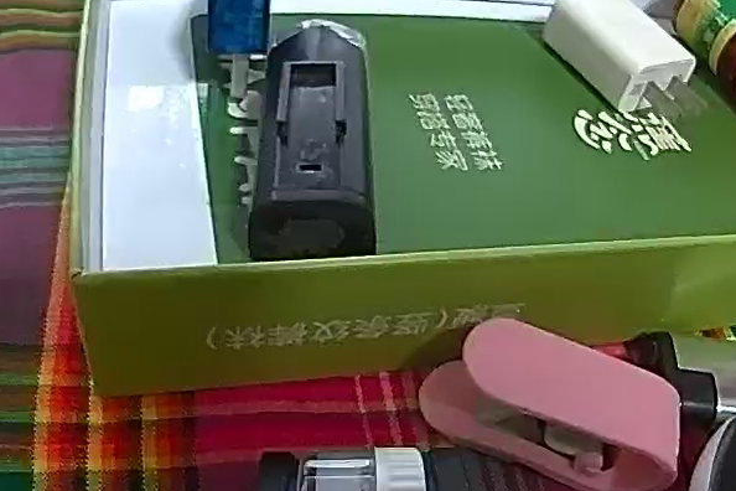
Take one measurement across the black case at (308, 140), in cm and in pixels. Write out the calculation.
Physical size ≈ 2.4 cm
Edges: (258, 143), (368, 137)
Size in pixels = √((368 - 258)² + (143 - 137)²) = 110 px
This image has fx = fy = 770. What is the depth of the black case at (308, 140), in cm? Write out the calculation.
Depth = focal length × physical size / size in pixels = 770 × 2.4 / 110 = 16.8 cm
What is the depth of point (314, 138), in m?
0.160
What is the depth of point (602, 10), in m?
0.224
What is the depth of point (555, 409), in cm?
12.5
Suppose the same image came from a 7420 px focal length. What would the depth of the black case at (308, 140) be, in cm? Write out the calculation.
Depth = focal length × physical size / size in pixels = 7420 × 2.4 / 110 = 161.9 cm
